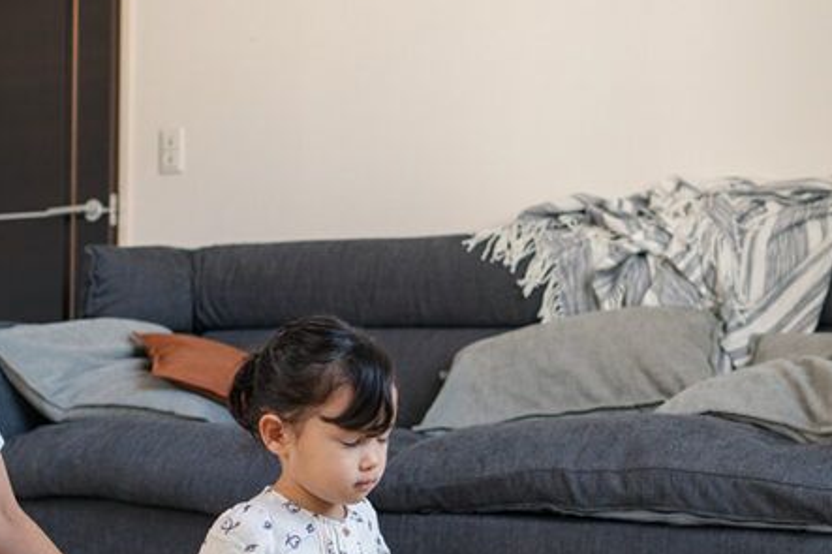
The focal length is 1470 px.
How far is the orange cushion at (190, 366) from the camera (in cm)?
300.0
